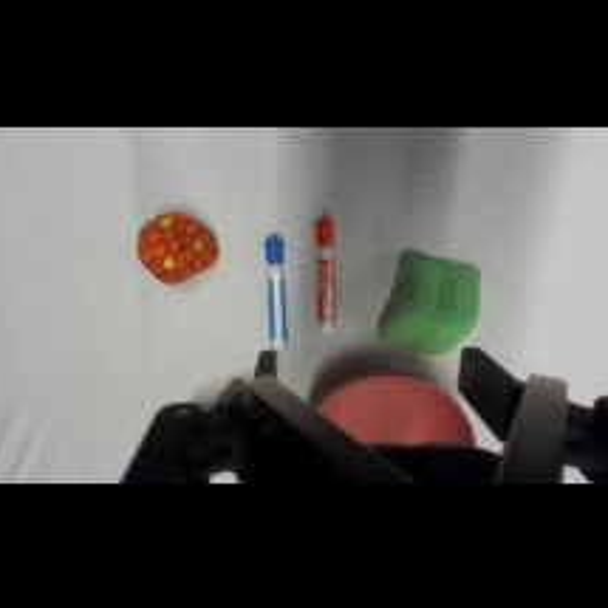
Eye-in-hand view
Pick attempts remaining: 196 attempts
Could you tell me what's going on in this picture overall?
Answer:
A robot gripper is looking down at a few items on a white cloth-like surface. There is an orange patterned ball, two markers with blue and red caps, and a soft green block. A round pinkish-red item, possibly a bowl, sits close to the gripper's jaws.
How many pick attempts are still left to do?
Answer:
196 attempts
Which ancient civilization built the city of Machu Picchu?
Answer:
Machu Picchu was built by the Inca in the 15th century.
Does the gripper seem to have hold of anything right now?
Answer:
Nothing clearly gripped; the jaws are apart
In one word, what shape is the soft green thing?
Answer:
Cube
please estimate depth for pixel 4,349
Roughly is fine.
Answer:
409 mm
